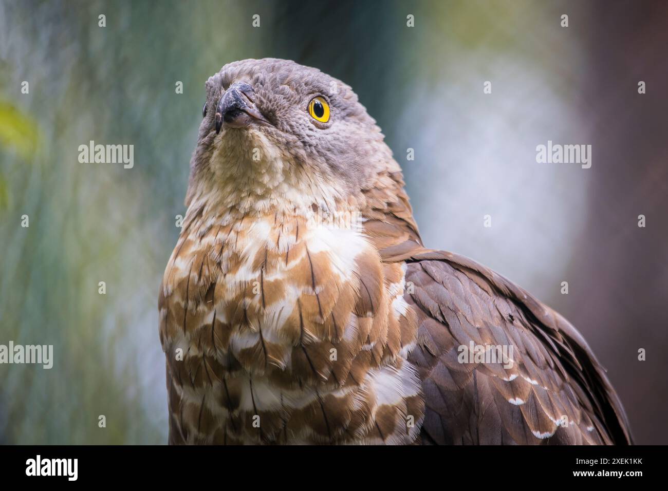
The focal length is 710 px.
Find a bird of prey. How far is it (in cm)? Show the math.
Pixel: (349, 296)
Edges: (191, 179), (626, 443)
Size in pixels = sqrt((626 - 191)^2 + (443 - 179)^2) = 509 px
Real size ≈ 18.0 cm
Distance = focal length * real size / size in pixels = 710 * 18.0 / 509 = 25.1 cm
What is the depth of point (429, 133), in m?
0.31
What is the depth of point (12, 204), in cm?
29.1
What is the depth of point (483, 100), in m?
0.30
